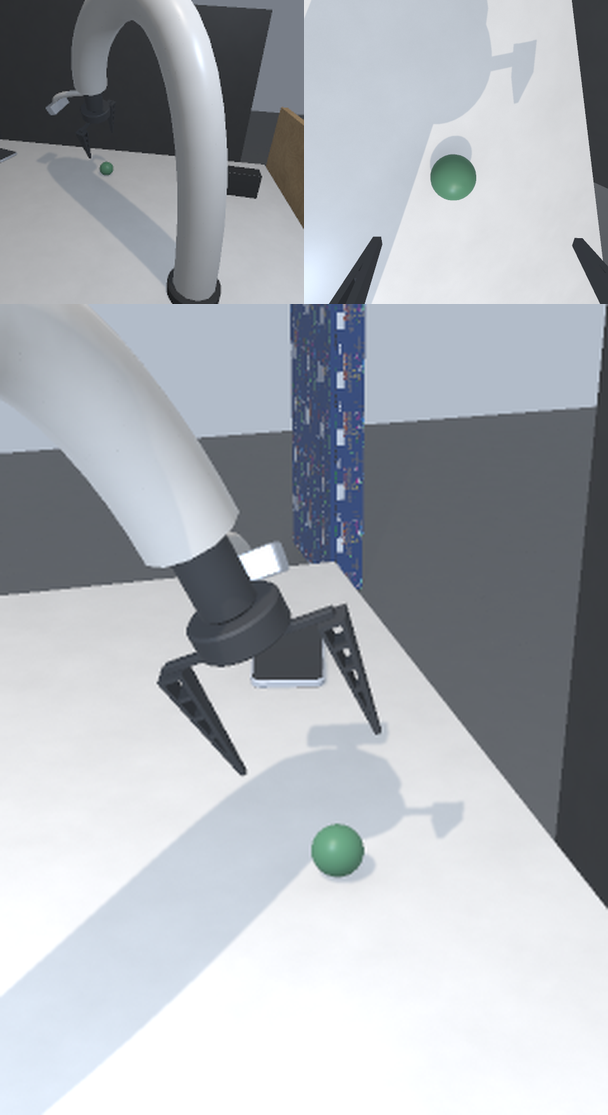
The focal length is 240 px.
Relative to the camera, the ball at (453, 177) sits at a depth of 0.188 m.
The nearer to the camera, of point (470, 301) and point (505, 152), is point (505, 152).
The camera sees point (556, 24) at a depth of 0.226 m.
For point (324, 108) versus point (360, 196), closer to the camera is point (324, 108).
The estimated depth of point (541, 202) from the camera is 0.293 m.
